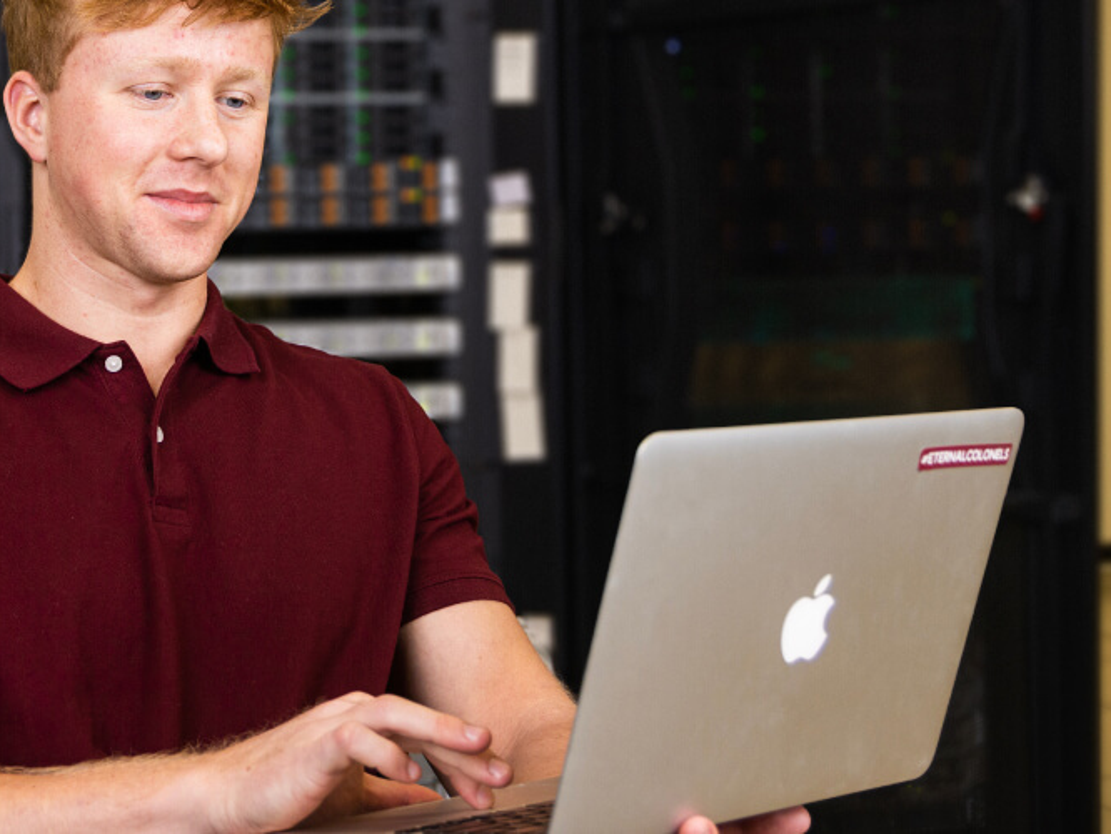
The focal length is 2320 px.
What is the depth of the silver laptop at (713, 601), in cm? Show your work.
Edge pixels: (292, 833), (1022, 417)
True size ~ 36.3 cm
Size in the image = sqrt((1022 - 292)**2 + (833 - 417)**2) = 840 px
Distance from the camera = focal length * true size / size in the image = 2320 * 36.3 / 840 = 100.3 cm
